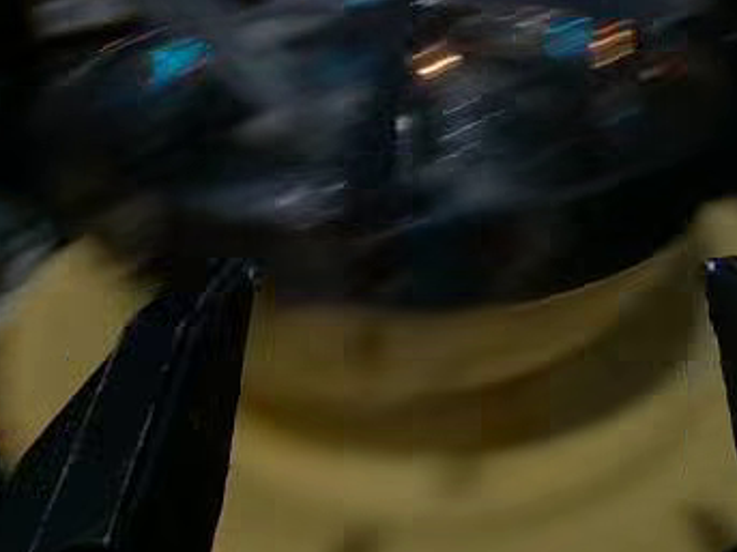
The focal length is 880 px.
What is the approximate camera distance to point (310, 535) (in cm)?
18.1

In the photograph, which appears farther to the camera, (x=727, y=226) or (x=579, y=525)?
(x=727, y=226)

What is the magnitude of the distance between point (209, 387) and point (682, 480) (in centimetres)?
12.8

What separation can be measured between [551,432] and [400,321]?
0.145 feet

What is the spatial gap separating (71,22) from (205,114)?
365 millimetres

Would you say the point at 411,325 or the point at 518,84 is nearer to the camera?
the point at 411,325

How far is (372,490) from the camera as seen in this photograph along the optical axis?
19.0cm

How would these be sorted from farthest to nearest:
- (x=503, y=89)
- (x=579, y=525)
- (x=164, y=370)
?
(x=503, y=89), (x=579, y=525), (x=164, y=370)

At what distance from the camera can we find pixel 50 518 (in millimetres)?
70

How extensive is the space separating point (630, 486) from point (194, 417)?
0.126 m

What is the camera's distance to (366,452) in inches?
7.86

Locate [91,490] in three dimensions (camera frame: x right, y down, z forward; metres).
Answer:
(-0.021, 0.017, 0.072)

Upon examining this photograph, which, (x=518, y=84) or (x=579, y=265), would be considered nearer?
(x=579, y=265)

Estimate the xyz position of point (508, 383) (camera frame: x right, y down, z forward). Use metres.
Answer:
(0.032, 0.024, 0.204)

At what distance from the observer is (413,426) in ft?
0.668

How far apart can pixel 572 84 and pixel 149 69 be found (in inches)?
4.59

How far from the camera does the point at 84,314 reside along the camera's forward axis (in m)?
0.240

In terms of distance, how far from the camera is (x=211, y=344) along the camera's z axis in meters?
0.093

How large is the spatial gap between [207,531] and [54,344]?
150 millimetres

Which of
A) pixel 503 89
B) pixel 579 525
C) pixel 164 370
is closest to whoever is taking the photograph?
pixel 164 370

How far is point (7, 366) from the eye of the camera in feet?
0.731

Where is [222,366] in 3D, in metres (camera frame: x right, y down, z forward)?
(-0.016, 0.010, 0.098)

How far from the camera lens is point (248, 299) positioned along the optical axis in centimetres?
10.9
